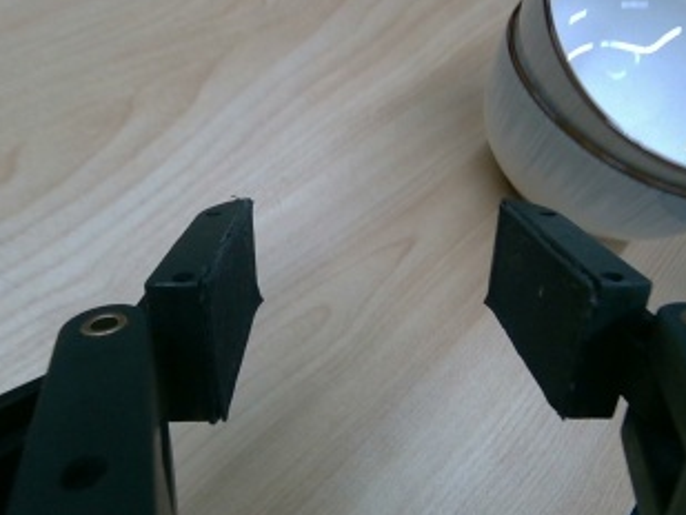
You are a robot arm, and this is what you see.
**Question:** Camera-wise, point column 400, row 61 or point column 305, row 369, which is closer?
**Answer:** point column 305, row 369

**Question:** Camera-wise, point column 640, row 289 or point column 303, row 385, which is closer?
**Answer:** point column 640, row 289

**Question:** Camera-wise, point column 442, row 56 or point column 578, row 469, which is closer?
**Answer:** point column 578, row 469

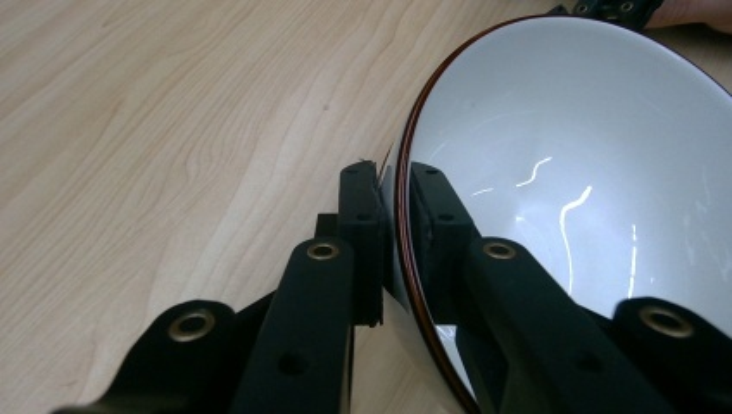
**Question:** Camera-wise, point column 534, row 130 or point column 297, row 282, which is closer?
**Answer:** point column 297, row 282

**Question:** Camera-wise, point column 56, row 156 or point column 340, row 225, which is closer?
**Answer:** point column 340, row 225

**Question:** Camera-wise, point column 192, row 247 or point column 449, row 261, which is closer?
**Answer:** point column 449, row 261

